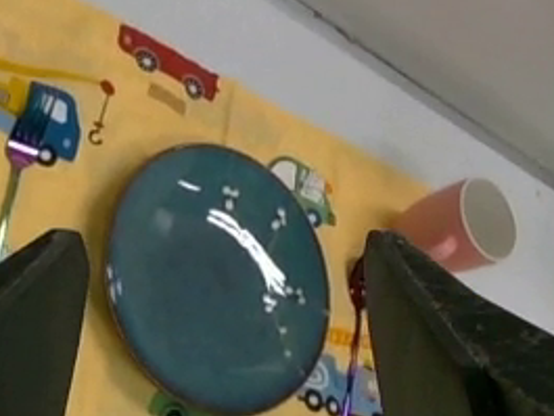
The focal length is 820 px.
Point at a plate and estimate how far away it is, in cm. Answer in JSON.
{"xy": [216, 293], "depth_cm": 64.4}
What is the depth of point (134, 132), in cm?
65.3
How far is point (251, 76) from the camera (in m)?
0.763
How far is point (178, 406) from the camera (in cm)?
59.6
